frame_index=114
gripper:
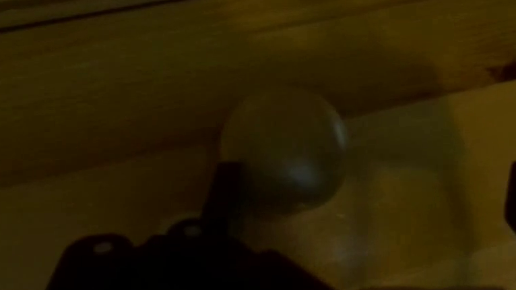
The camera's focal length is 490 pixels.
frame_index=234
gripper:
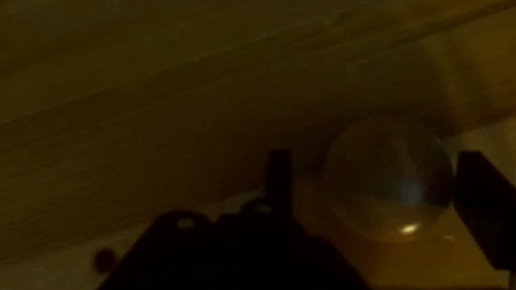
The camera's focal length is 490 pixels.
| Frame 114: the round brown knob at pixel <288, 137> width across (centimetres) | 4.2 |
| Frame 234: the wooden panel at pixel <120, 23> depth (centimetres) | 37.7 |
